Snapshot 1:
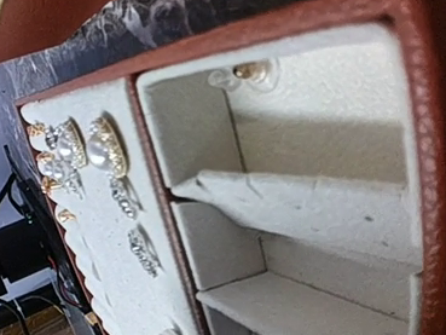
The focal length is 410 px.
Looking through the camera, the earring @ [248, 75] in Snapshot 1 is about 7.2 cm away.
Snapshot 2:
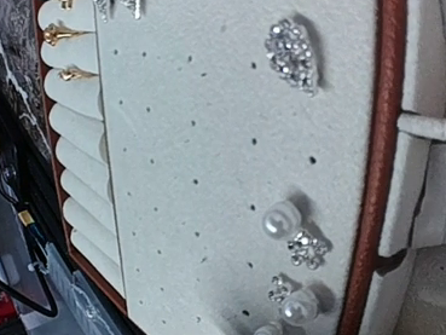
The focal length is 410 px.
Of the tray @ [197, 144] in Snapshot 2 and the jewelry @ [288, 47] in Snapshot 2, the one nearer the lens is the jewelry.
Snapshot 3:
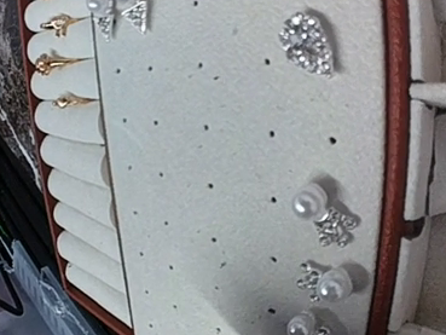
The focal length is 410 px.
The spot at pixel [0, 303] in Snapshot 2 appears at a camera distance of 64.5 cm.
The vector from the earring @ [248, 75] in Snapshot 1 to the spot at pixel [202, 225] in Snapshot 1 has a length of 3.3 cm.
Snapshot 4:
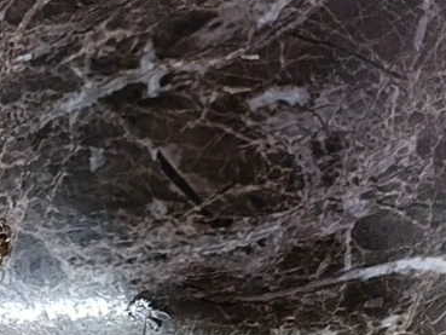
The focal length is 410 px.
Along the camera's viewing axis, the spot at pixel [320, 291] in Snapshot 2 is 7.4 cm out.
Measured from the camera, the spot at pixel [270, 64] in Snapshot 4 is 9.8 cm away.
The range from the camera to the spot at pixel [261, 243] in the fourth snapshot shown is 10.7 cm.
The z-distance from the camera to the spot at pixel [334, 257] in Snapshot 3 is 8.0 cm.
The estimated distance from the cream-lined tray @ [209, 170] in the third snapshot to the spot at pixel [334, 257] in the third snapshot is 3.6 cm.
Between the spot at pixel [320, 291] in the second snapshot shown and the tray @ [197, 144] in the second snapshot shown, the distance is 4.0 cm.
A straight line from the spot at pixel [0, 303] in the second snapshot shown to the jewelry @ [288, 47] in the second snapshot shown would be 75.9 cm long.
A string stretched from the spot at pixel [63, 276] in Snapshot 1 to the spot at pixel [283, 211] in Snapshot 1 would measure 38.3 cm.
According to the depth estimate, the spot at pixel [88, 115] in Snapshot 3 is 13.0 cm from the camera.
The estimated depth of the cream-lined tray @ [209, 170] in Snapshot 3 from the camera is 9.8 cm.
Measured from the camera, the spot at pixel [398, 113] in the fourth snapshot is 10.1 cm away.
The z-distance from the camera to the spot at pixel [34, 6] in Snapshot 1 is 8.7 cm.
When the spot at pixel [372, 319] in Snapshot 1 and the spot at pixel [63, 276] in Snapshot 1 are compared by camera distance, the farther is the spot at pixel [63, 276] in Snapshot 1.
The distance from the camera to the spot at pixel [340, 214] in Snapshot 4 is 10.6 cm.
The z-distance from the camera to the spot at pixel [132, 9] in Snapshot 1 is 11.1 cm.
